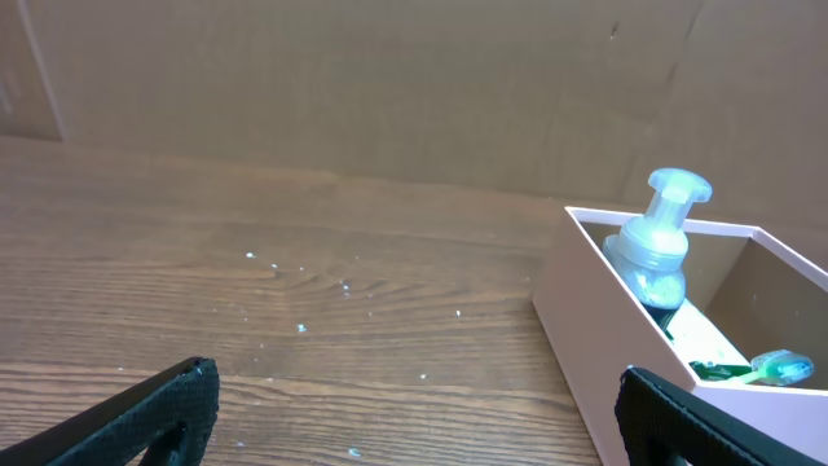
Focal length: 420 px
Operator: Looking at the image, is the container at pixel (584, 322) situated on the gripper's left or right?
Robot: right
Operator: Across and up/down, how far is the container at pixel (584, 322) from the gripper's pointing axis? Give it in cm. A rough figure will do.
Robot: right by 12 centimetres, down by 12 centimetres
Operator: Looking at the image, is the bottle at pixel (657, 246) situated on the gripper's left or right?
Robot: right
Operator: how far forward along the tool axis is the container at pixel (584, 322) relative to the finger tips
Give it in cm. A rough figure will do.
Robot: 17 centimetres
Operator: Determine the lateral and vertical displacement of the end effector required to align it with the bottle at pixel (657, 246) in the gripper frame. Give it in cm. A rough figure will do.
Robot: right by 16 centimetres, down by 5 centimetres
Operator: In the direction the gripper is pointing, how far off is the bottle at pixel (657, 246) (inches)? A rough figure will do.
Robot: 7 inches
